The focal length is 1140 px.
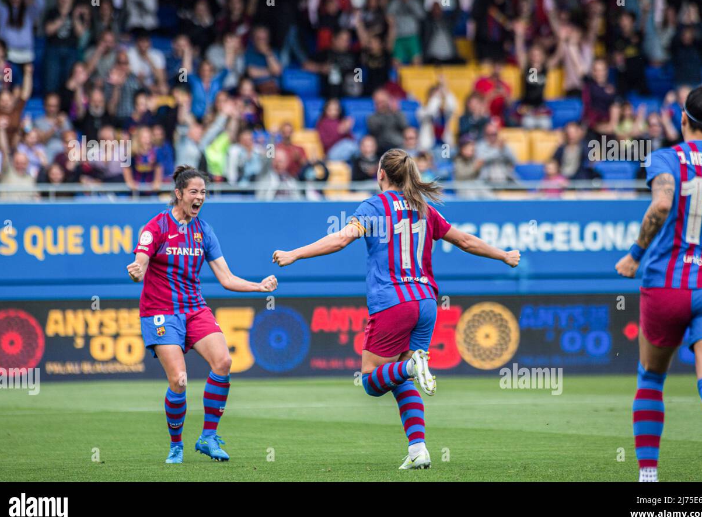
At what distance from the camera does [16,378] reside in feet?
44.8

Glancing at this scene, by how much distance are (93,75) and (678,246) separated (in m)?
12.2

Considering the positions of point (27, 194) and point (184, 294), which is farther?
point (27, 194)

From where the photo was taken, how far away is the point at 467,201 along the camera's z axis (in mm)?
14550

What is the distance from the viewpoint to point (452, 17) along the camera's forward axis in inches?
772

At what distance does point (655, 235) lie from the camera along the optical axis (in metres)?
6.14

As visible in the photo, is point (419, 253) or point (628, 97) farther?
point (628, 97)

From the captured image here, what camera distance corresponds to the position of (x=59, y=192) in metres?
14.8

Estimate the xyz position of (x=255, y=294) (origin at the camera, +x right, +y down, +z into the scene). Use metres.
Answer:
(-1.15, 0.43, 13.82)

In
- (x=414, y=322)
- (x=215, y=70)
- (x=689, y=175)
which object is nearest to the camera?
(x=689, y=175)

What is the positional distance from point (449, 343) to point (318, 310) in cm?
167

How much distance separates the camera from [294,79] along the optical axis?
18.3 meters

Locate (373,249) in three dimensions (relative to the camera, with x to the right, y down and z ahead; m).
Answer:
(0.15, -0.06, 7.57)

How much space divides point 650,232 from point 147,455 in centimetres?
422

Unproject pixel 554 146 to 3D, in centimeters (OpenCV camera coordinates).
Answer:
(308, -169, 1729)

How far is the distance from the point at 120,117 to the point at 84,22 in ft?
7.56

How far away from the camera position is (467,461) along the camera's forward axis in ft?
26.6

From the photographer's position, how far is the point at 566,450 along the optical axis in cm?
863

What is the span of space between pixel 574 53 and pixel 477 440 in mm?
10808

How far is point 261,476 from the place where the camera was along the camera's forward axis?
24.2 feet

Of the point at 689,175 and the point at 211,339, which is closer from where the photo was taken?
the point at 689,175

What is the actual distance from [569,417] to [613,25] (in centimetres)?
1047

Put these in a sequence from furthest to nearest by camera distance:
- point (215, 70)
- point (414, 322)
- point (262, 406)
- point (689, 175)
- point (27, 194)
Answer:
point (215, 70) > point (27, 194) > point (262, 406) > point (414, 322) > point (689, 175)
